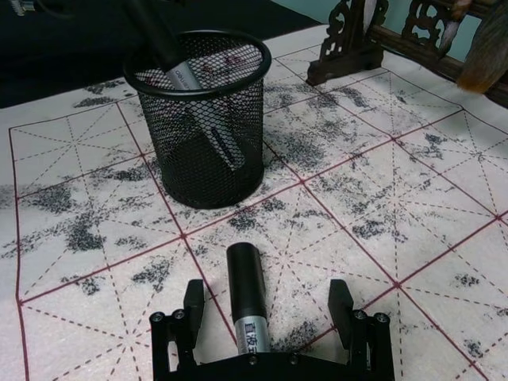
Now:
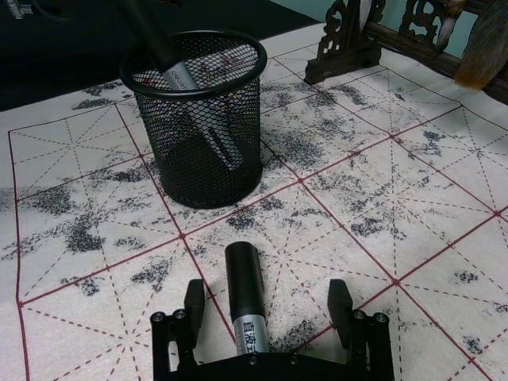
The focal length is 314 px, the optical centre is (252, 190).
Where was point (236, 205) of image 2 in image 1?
[237, 205]
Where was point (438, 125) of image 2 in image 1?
[439, 128]
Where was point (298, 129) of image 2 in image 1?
[300, 130]
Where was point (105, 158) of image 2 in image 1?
[107, 157]
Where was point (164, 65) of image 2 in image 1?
[168, 64]
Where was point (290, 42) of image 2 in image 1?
[292, 43]
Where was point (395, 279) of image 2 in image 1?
[396, 281]
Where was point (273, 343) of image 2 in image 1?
[274, 344]
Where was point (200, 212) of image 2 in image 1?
[201, 212]
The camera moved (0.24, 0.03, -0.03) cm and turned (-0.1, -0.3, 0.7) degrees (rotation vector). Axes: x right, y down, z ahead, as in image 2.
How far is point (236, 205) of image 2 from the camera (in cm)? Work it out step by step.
In image 1: (237, 205)
Lens distortion: small
Without the rotation = (237, 205) rotated by (0.1, 0.3, -0.7) degrees = (239, 205)
Disparity in x = 239 − 236 = 3 px, too small to triangulate
Estimated depth ≈ 23.7 cm
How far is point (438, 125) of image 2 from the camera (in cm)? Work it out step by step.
In image 1: (439, 128)
Lens distortion: small
Without the rotation = (439, 128) rotated by (0.1, 0.3, -0.7) degrees = (441, 125)
Disparity in x = 441 − 438 = 3 px, too small to triangulate
Estimated depth ≈ 29.5 cm
